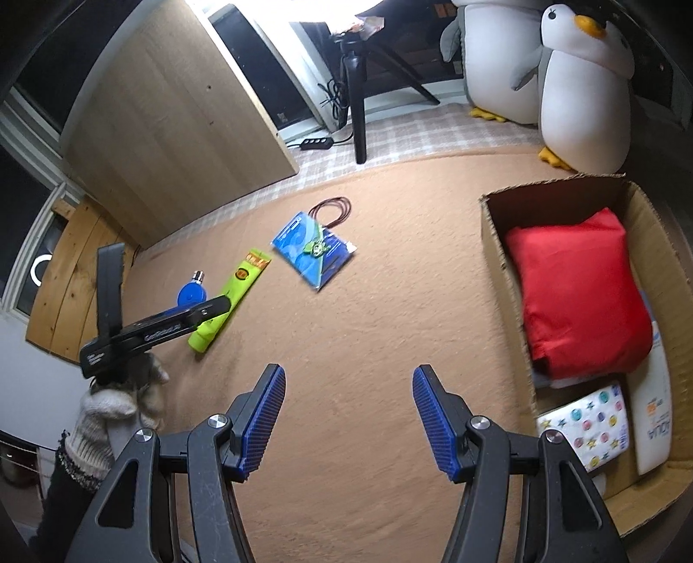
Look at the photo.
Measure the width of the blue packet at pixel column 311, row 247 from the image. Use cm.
5.7 cm or so.
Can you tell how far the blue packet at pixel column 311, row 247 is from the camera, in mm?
Close to 291 mm.
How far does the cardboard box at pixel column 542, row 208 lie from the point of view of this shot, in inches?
Roughly 6.5 in from the viewpoint.
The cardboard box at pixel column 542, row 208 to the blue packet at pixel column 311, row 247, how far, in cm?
Best guess: 23.5 cm.
